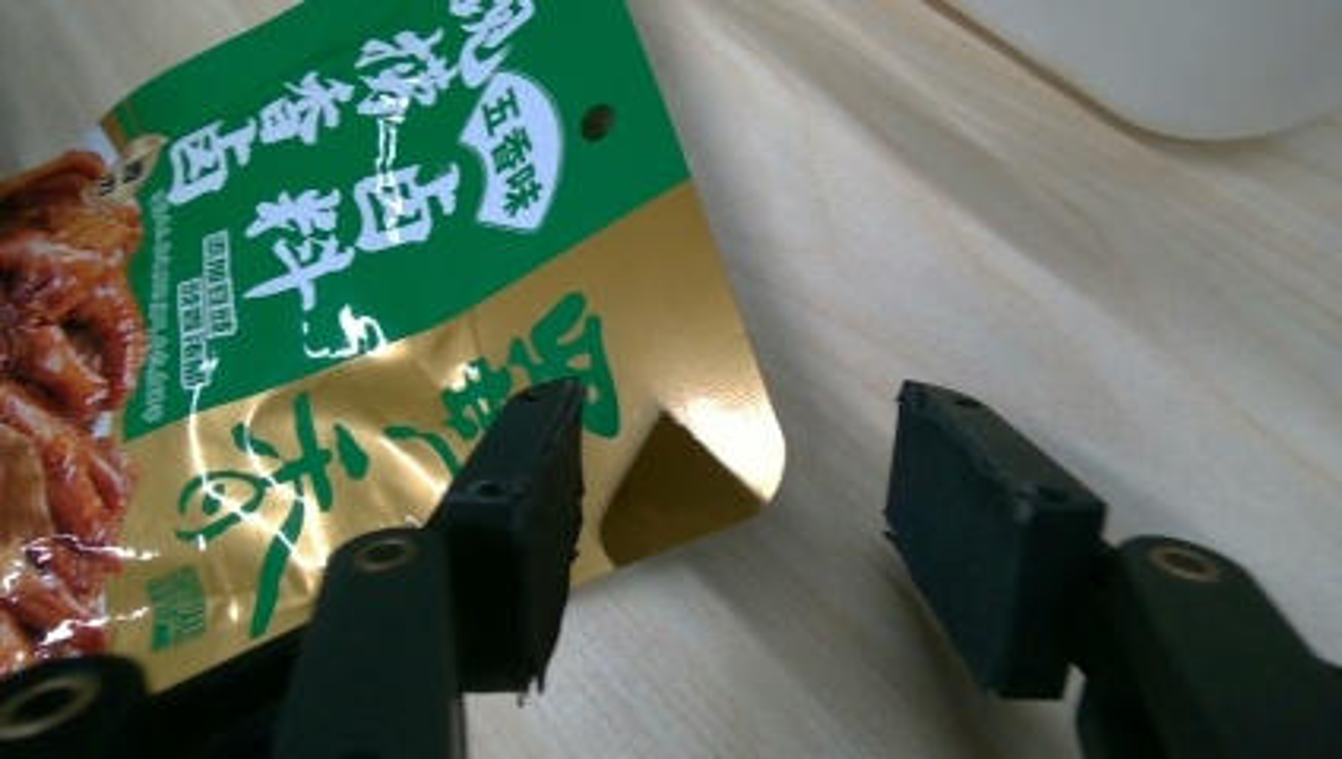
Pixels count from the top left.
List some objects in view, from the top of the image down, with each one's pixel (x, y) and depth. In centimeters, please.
1. white plastic container: [1172, 67]; 10.9 cm
2. green and gold packet: [276, 302]; 15.0 cm

